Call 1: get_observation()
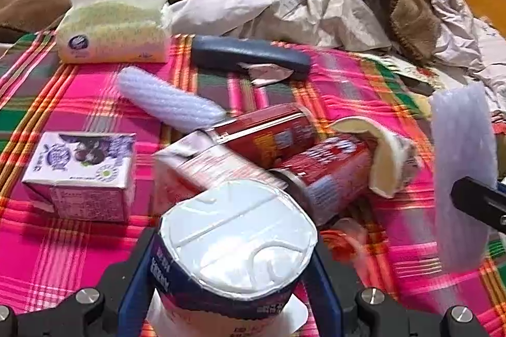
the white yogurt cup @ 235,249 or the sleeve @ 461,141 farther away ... the sleeve
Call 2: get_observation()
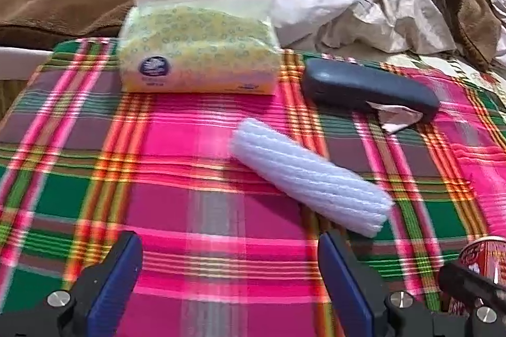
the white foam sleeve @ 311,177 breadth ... 3.2 centimetres
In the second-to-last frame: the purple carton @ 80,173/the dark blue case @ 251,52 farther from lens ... the dark blue case
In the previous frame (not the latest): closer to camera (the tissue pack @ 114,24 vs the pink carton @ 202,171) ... the pink carton
